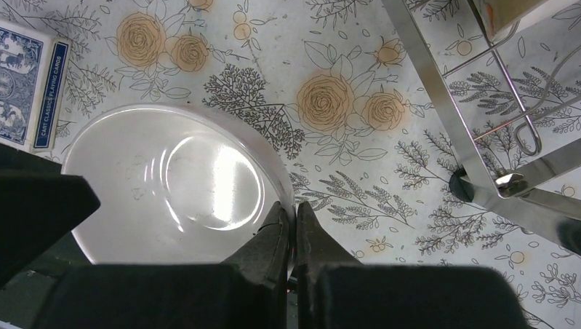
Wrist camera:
[request] Find the distance between pixel [283, 141] and the camera. (in millimetres) Just the number.
[reply] 230
[request] Checking: how far is pixel [517, 135] from my camera right now? (in millimetres) Just the number.
[reply] 204
[request] depth of pixel [170, 128]
(in millimetres) Just the number.
[reply] 156
[request] Taking depth into account, what's the distance between pixel [164, 97] and pixel [517, 135]? (in millimetres) Just the number.
[reply] 251
